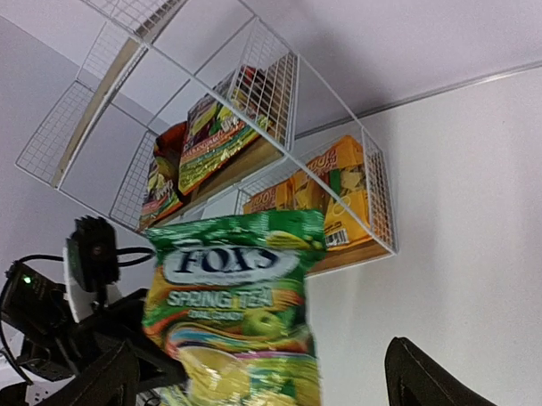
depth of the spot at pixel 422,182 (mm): 436
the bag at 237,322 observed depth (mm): 160
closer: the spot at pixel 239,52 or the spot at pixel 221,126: spot at pixel 221,126
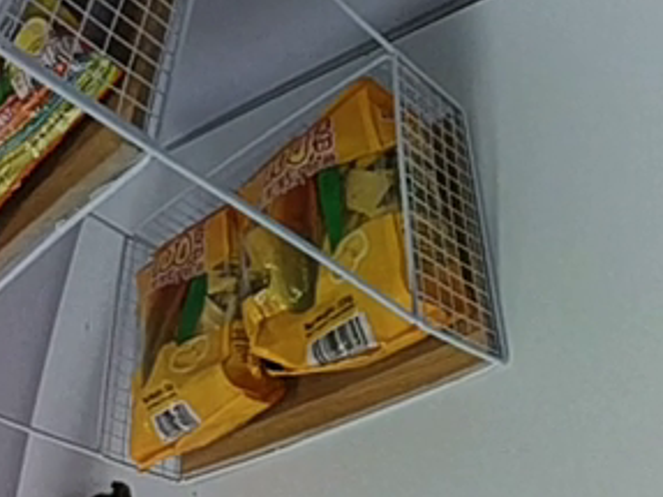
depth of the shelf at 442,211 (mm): 476
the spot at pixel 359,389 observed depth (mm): 500
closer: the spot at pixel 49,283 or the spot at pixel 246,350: spot at pixel 246,350
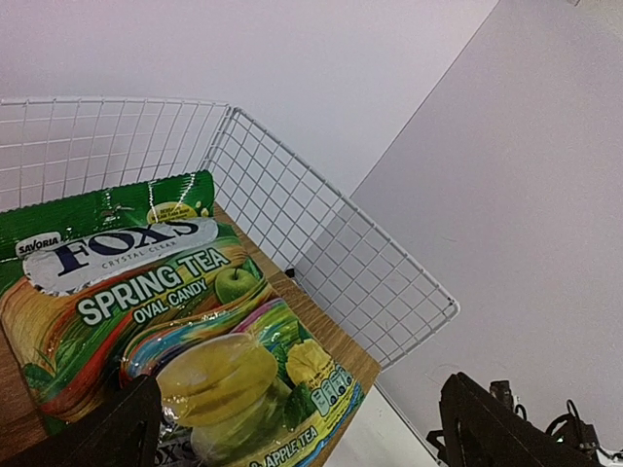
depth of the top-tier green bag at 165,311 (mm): 126
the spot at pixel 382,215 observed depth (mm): 765
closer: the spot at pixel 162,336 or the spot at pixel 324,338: spot at pixel 162,336
